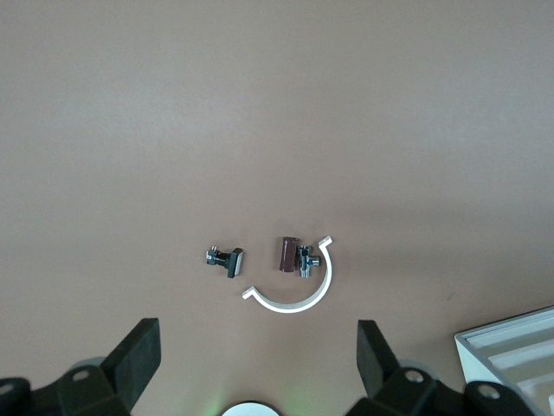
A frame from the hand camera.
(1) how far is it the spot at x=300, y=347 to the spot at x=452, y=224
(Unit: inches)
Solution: Roughly 14.9 inches in a straight line.
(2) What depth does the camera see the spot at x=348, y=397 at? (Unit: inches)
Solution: Looks like 27.1 inches.
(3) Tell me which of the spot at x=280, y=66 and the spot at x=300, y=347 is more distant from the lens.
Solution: Farther: the spot at x=300, y=347
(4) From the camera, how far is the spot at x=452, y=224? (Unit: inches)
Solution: Its depth is about 24.7 inches.
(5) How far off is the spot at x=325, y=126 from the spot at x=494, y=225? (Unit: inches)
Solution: About 14.6 inches, straight-line.
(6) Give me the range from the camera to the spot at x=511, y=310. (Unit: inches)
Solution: I'd estimate 25.9 inches.
